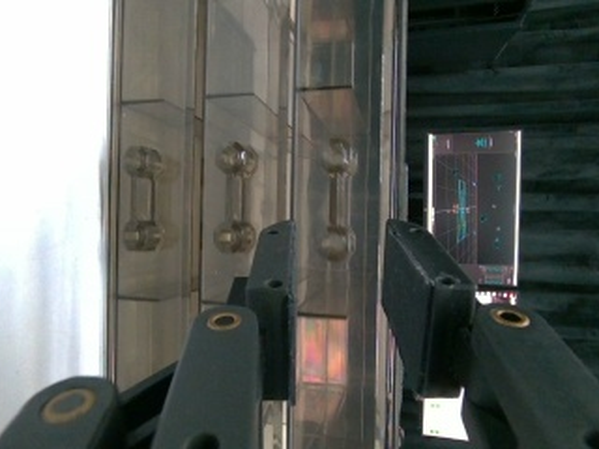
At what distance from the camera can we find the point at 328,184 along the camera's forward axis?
117mm

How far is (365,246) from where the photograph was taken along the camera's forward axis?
0.11 m

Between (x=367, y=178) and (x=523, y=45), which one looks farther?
(x=523, y=45)

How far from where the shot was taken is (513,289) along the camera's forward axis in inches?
56.39

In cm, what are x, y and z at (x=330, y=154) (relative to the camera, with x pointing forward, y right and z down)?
(12.9, 1.0, -2.2)

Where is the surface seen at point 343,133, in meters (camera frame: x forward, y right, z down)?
(0.129, 0.014, -0.029)

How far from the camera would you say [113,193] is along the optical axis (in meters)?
0.14

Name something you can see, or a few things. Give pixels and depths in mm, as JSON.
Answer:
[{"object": "lit screen", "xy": [474, 206], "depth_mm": 1437}]

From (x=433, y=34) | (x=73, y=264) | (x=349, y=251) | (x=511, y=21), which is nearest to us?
(x=349, y=251)

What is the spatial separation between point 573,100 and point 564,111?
5.3cm

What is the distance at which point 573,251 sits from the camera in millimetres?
1638

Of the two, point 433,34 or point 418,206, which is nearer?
point 433,34

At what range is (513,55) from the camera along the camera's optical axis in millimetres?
1619

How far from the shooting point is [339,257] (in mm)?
112

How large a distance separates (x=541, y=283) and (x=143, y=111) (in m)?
1.89

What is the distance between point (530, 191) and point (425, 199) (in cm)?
52.1

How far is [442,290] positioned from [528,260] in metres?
1.86

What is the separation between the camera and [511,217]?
1.41m
